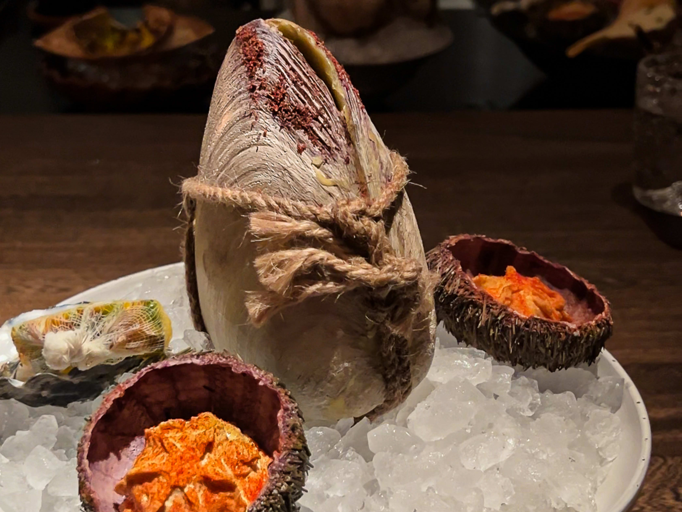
1. Depth reading at the opened oyster on ice?
About 40.8 cm from the camera.
2. Estimate how far from the lens the clam shell ridged surface at pixel (301,166) is.
Estimated at 36.9 cm.
3. Please report the distance between the lens and the sea urchin shell at pixel (187,402).
The depth is 38.5 cm.
4. depth of the spot at (307,278)
I'd estimate 36.2 cm.
5. How far is the spot at (346,287) from where the picture was taken?
Around 36.3 cm.
